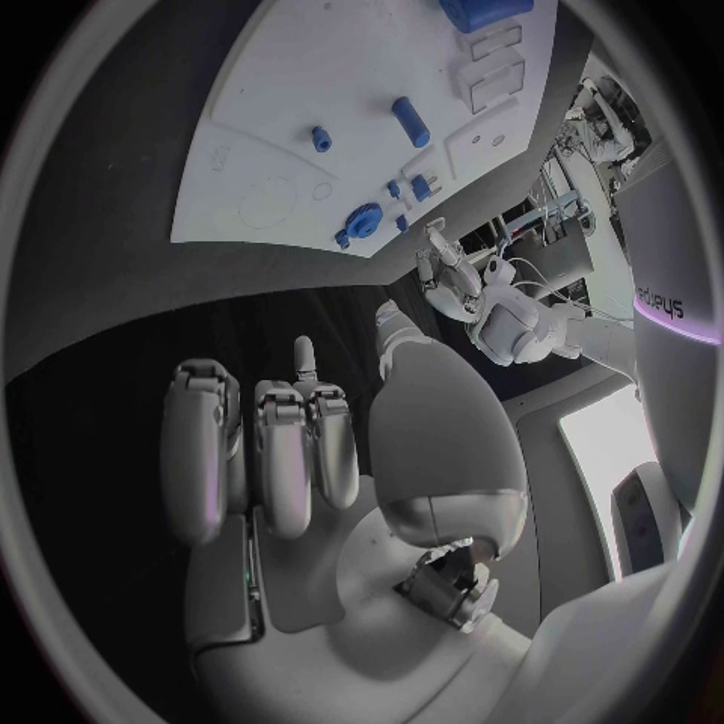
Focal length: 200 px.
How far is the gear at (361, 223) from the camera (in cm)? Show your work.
Real span ≈ 6.1 cm
Opposite edges: (348, 237), (379, 206)
Span in the image = √((379 - 348)² + (237 - 206)²) = 44 px
Distance from the camera = focal length × real span / span in the image = 200 × 6.1 / 44 = 27.7 cm
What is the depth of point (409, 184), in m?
0.248
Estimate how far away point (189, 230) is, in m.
0.137
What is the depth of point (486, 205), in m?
0.436
